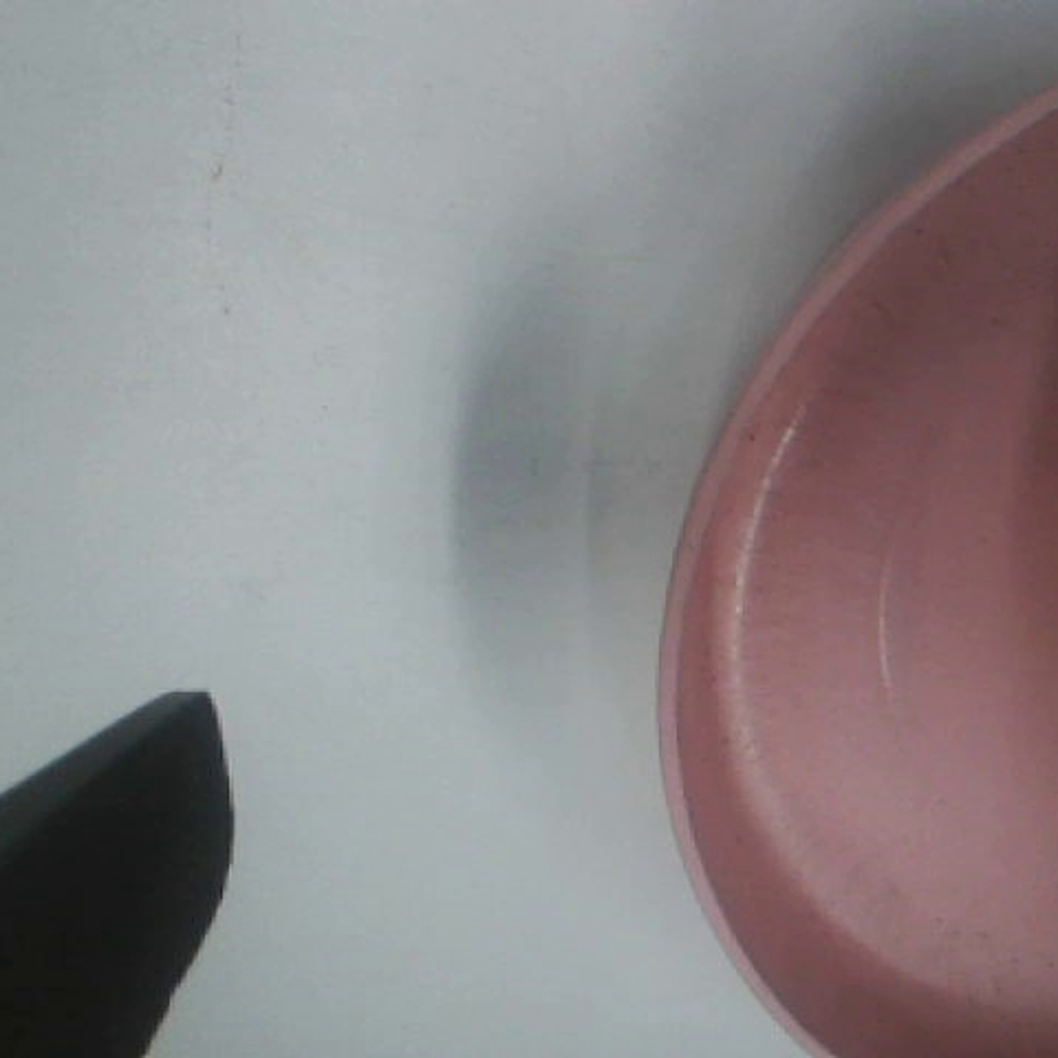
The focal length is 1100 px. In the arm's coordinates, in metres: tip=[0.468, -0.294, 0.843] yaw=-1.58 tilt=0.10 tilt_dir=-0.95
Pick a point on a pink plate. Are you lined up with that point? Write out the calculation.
Pink plate: pixel (904, 605)
Going straight down, the gripper lands at: (604, 524)
Gap right in the image ≈ 0.055 m
Gap up in the image ≈ -0.015 m
Image right, in the arm's axes = (cos(yaw), sin(yaw)) = (cos(-1.58), sin(-1.58)) = (-0.009, -1.000)
Image up, in the arm's axes = (-sin(yaw), cos(yaw)) = (1.000, -0.009)
Move = gap right × image right + gap up × image up = 0.055 × (-0.009, -1.000) + (-0.015) × (1.000, -0.009) = (-0.015, -0.055) m
New position = tip + move = (0.468, -0.294) + (-0.015, -0.055) = (0.453, -0.349) m
Length of the move = √((-0.015)² + (-0.055)²) = 0.057 m
Lined up (within 0.02 m)? 0.057 ≥ 0.02, so no
